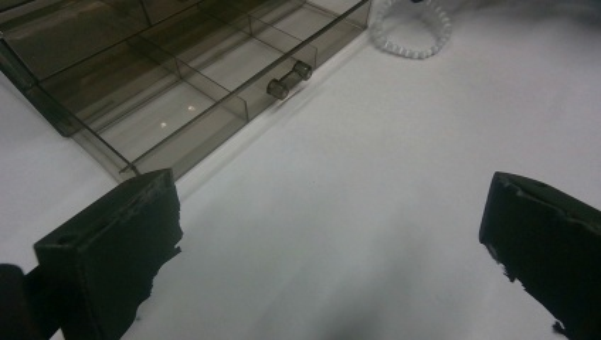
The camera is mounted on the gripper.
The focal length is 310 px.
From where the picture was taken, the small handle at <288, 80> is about 7.9 in away.
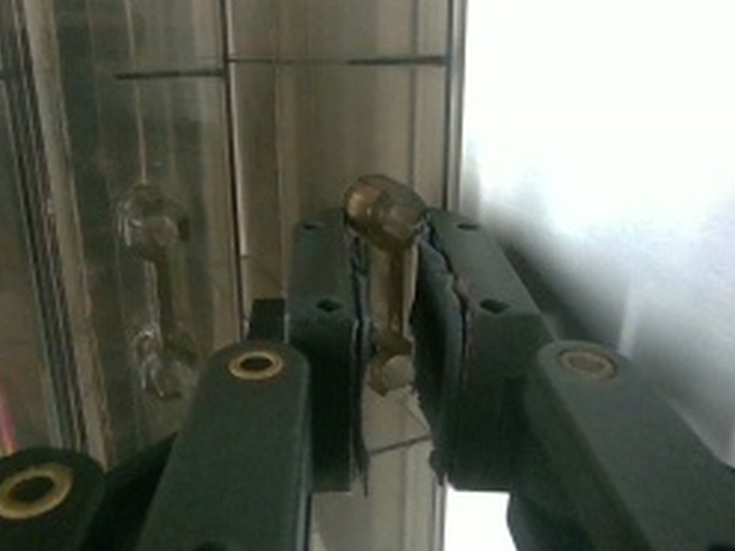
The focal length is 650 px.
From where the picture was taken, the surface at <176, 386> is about 3.9 in away.
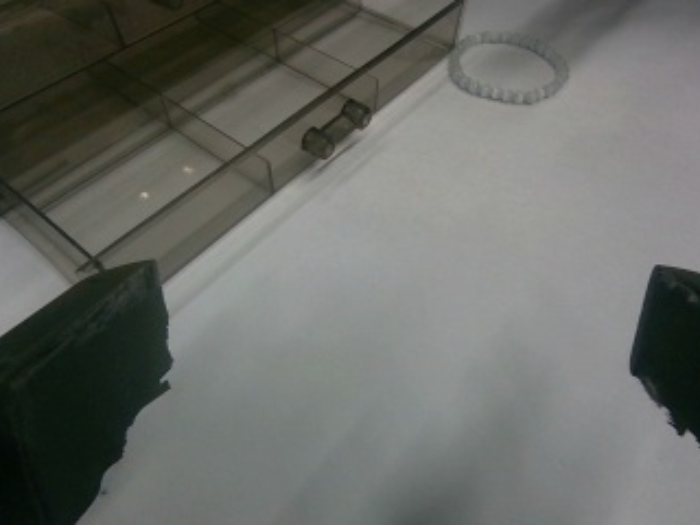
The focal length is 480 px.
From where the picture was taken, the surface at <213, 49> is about 10.5 in away.
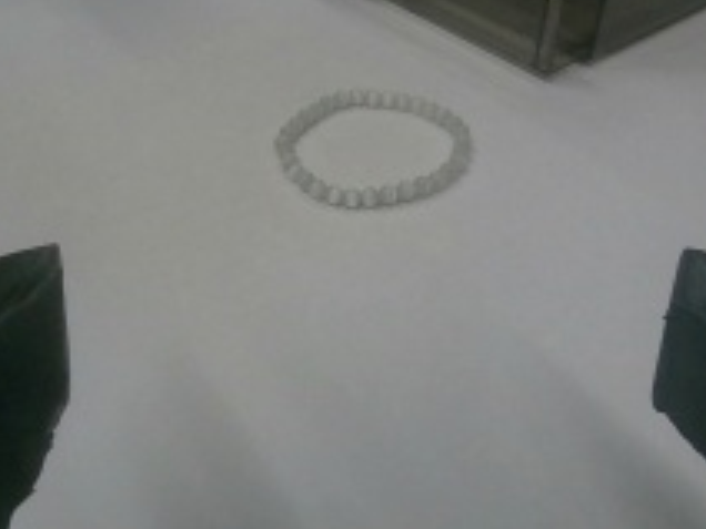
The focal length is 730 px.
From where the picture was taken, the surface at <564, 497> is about 6.2 in away.
